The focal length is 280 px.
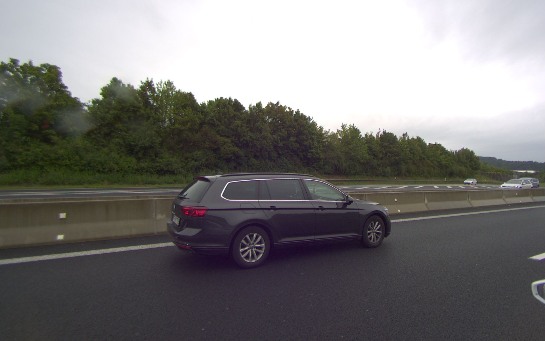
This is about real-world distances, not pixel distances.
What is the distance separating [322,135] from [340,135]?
16.9ft

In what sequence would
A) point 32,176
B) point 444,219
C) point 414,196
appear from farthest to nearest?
point 32,176 > point 414,196 > point 444,219

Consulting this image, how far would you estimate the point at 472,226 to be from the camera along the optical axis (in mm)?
7789

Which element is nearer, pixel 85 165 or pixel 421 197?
pixel 421 197

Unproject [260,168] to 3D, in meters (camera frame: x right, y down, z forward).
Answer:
(-2.12, -0.54, 41.93)

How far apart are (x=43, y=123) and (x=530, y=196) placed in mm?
41346

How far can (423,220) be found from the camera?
8.89 m

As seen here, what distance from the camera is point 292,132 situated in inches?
1843

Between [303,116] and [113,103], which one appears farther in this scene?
[303,116]

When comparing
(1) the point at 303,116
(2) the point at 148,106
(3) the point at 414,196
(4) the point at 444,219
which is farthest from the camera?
(1) the point at 303,116

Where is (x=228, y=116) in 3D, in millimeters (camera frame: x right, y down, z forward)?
(-6923, -8070, 42214)

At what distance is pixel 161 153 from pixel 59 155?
9896mm

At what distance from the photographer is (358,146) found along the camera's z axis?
180 ft

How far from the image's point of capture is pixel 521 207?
510 inches

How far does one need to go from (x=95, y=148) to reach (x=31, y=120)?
6.08 meters

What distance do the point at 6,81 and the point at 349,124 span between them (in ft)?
175

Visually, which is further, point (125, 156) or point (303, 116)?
point (303, 116)

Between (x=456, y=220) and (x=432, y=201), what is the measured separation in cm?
333

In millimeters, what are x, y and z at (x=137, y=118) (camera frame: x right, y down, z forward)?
(-16845, -6321, 34397)

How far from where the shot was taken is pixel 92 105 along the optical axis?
33072mm

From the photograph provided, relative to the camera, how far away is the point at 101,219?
20.1 feet

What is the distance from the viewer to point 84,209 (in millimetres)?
5910

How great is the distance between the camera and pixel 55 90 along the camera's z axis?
31852 mm
